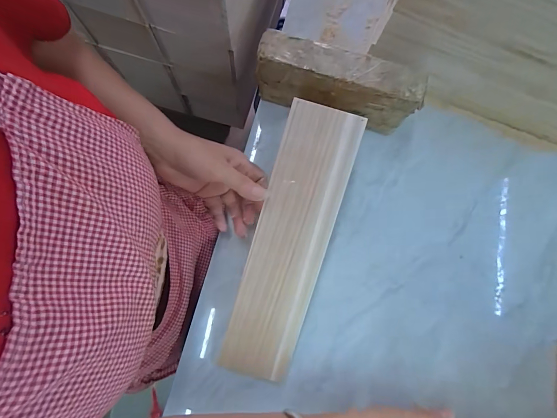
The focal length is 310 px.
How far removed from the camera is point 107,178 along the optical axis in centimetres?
22.7

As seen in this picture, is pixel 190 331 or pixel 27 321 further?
pixel 190 331

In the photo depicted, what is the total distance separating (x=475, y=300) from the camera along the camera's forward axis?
43.2 centimetres

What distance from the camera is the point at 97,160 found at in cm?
22.2

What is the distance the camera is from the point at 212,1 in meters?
0.38

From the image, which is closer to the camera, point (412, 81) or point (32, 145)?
point (32, 145)

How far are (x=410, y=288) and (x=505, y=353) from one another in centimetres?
14.7

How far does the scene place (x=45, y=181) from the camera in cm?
18.8

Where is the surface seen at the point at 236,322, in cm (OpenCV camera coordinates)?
(-5.4, 14.5, 40.1)

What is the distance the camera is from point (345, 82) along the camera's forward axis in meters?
0.38

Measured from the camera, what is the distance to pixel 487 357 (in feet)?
1.36

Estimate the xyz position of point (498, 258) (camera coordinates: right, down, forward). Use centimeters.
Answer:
(31.4, 7.0, 44.6)

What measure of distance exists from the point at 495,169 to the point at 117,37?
63.4 cm

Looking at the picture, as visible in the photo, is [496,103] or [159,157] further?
[496,103]

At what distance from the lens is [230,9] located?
39.3cm

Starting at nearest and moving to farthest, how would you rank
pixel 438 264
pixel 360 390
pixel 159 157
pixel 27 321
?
pixel 27 321, pixel 159 157, pixel 360 390, pixel 438 264

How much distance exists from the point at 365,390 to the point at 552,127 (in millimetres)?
449

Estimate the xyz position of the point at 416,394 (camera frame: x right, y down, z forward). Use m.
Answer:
(0.174, 0.234, 0.393)

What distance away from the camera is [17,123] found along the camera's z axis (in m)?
0.18

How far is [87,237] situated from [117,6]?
0.38 m

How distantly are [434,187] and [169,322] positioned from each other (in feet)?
1.39

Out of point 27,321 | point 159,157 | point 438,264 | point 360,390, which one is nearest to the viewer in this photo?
point 27,321

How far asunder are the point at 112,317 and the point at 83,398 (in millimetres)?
50
